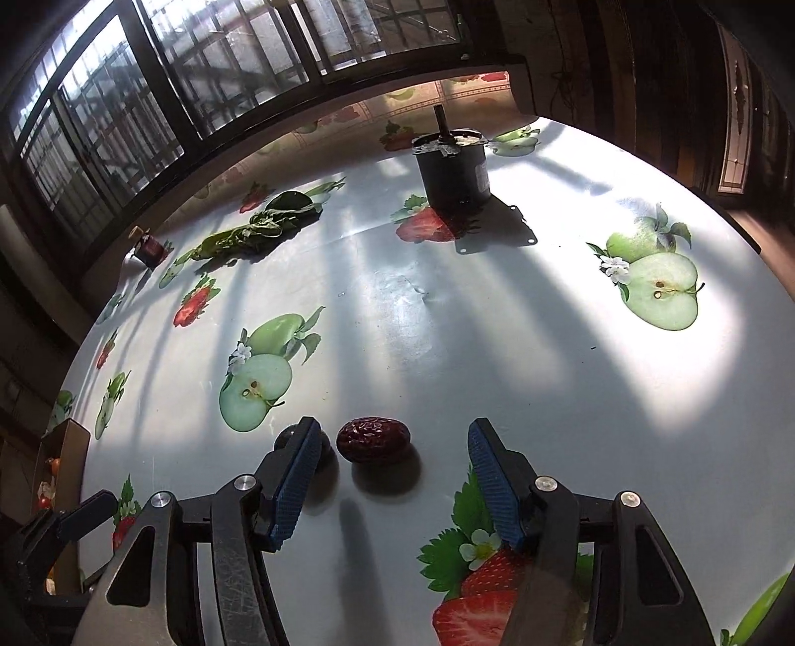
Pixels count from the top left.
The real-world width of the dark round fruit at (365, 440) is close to 1.9cm.
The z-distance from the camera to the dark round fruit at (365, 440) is 11.9cm.
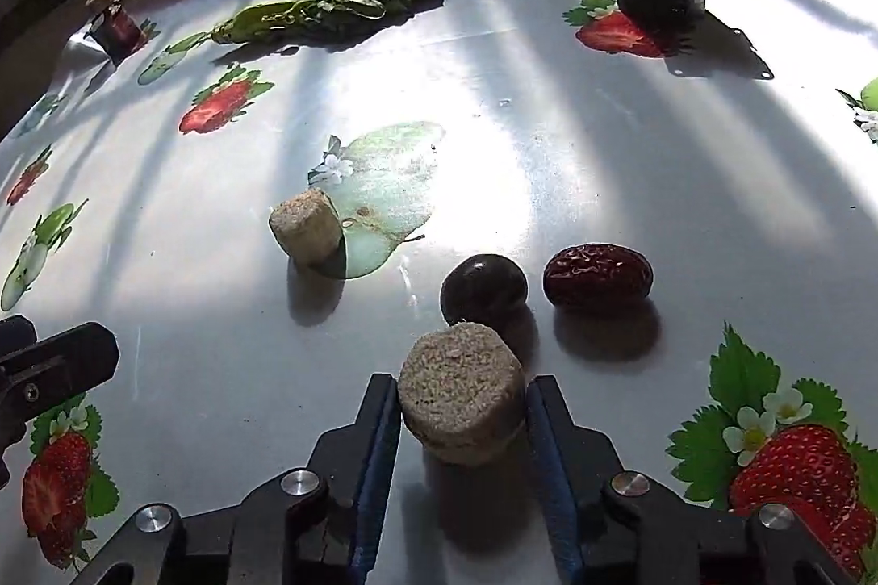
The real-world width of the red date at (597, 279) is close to 2.0cm.
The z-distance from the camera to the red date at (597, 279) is 13.6cm.
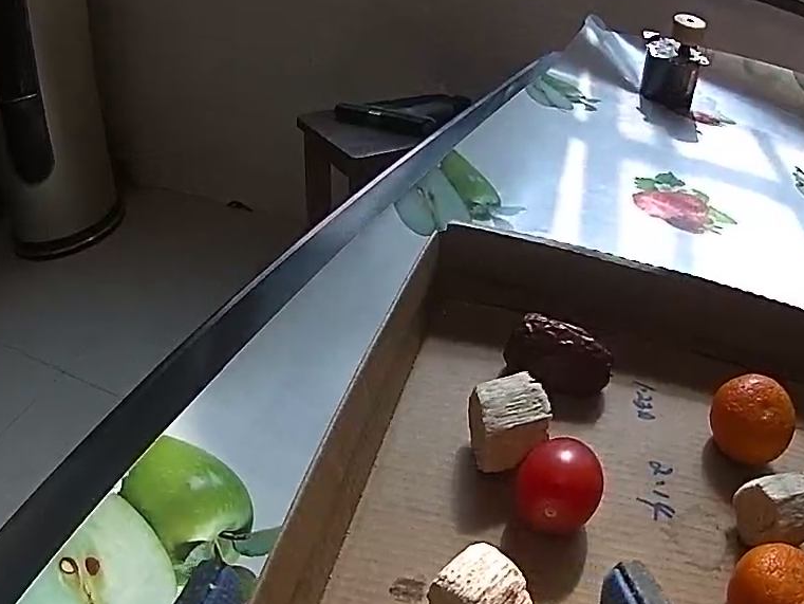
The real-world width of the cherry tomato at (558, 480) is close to 2.9cm.
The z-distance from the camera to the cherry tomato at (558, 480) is 19.7cm.
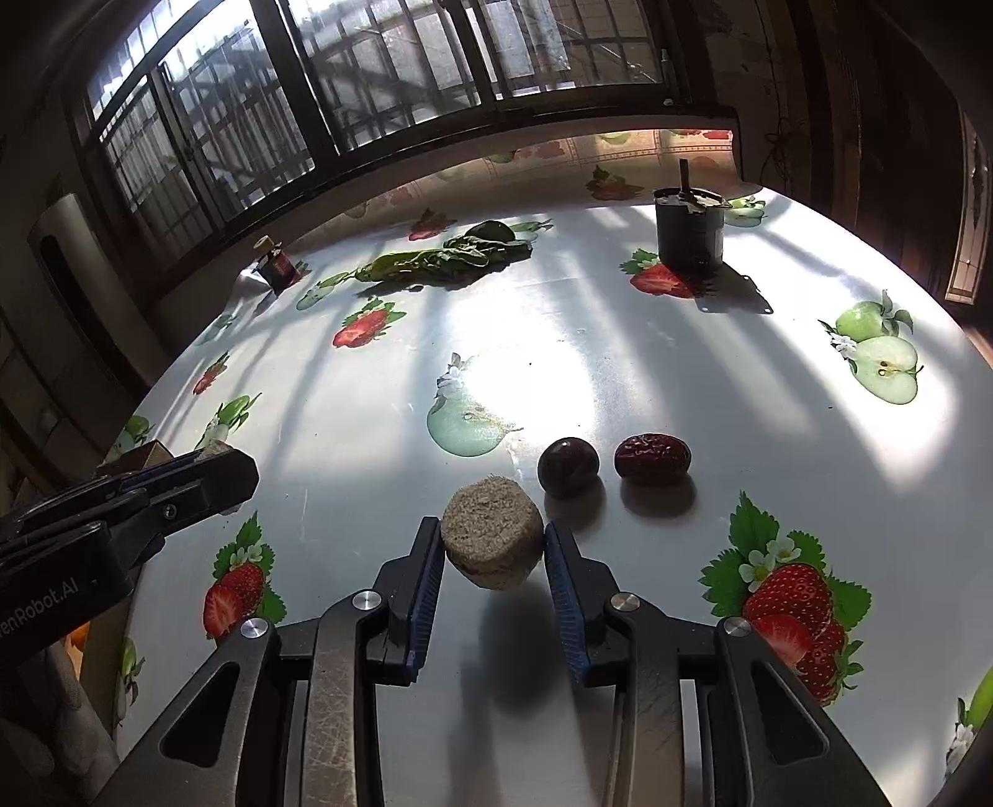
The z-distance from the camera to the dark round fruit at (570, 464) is 15.1cm.
